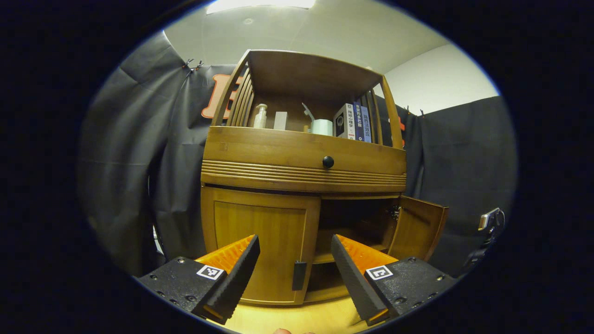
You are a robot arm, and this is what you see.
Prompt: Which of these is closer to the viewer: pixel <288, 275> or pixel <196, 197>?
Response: Looks like pixel <288, 275>.

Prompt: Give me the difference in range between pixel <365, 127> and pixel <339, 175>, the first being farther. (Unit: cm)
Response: Around 23.0 centimeters, I think.

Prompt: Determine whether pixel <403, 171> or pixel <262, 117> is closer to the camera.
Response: Going with pixel <403, 171>.

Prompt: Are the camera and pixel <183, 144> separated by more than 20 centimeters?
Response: yes

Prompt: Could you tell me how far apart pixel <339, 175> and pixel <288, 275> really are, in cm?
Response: That's roughly 34.0 centimeters.

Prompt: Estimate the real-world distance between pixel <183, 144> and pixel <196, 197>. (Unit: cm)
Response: The distance is about 28.4 centimeters.

